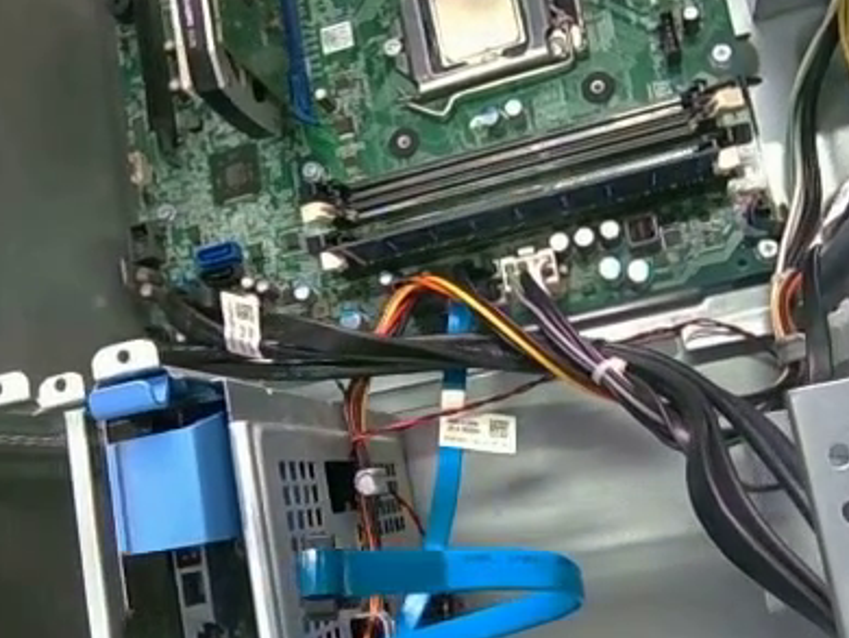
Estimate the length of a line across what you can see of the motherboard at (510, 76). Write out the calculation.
Physical span ≈ 25.4 cm
Edge pixels: (124, 98), (748, 63)
Apparent span = √((748 − 124)² + (98 − 63)²) = 625 px
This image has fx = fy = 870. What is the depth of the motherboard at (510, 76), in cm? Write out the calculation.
Distance from the camera = focal length × physical span ÷ apparent span = 870 × 25.4 ÷ 625 = 35.4 cm
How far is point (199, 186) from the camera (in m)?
0.360
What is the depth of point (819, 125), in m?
0.297
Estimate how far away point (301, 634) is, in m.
0.212
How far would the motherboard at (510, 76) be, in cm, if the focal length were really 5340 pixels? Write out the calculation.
Distance from the camera = focal length × physical span ÷ apparent span = 5340 × 25.4 ÷ 625 = 217.0 cm
